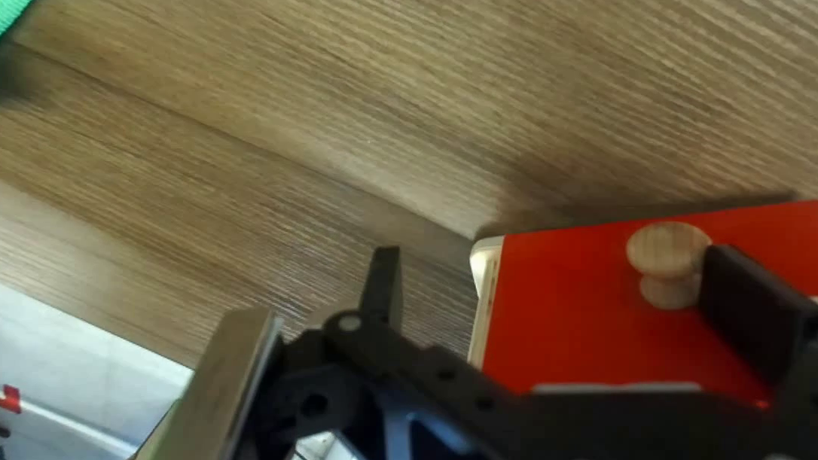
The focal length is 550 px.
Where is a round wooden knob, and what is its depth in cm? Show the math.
Location: (669, 252)
Edge pixels: (652, 305), (675, 221)
Span in the image = √((675 − 652)² + (305 − 221)²) = 87 px
Physical span ≈ 2.8 cm
Depth = focal length × physical span ÷ span in the image = 550 × 2.8 ÷ 87 = 17.7 cm
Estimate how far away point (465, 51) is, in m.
0.20
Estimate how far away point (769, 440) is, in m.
0.07
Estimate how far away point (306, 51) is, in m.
0.21
